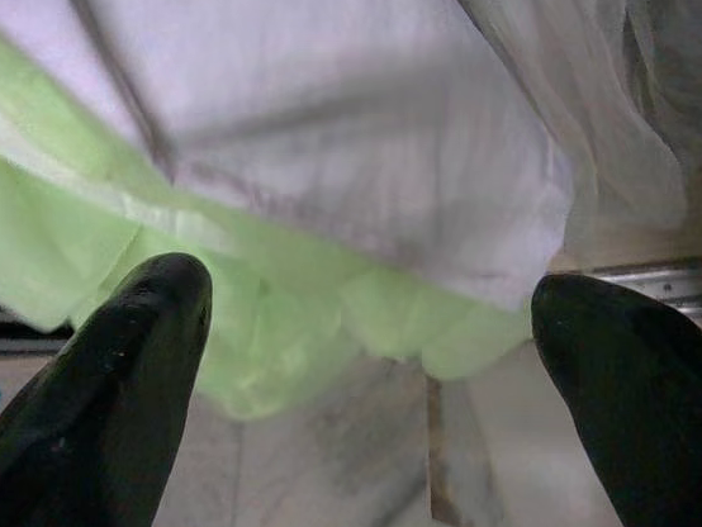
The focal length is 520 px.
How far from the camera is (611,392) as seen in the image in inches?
3.12

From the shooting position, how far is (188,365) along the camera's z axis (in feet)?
0.295

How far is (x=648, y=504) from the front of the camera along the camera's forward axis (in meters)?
0.072

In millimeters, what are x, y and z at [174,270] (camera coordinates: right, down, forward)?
(-31, 1, 89)

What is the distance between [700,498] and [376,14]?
0.168 meters

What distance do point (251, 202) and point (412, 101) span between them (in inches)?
2.95

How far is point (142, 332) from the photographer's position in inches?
2.72

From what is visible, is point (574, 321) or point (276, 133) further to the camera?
point (276, 133)

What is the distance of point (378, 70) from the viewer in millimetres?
187

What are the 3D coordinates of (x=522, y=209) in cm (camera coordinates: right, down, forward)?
(8.5, -2.7, 25.7)

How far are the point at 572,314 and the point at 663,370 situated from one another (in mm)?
23

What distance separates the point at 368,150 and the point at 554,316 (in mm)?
121

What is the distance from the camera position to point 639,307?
0.255 feet

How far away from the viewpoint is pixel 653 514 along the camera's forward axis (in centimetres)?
7.1

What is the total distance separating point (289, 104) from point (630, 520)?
0.150m

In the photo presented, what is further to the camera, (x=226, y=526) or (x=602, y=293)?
(x=226, y=526)

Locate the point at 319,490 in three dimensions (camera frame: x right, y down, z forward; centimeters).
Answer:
(-4.3, 31.1, 71.0)

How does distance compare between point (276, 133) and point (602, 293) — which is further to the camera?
point (276, 133)

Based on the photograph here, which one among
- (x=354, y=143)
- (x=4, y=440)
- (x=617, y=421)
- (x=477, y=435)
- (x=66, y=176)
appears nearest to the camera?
(x=4, y=440)

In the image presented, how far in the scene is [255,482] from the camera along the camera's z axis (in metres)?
0.733

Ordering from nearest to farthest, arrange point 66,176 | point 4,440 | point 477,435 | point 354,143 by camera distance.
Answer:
point 4,440
point 66,176
point 354,143
point 477,435

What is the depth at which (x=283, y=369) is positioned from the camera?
395 mm

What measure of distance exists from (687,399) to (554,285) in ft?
0.121
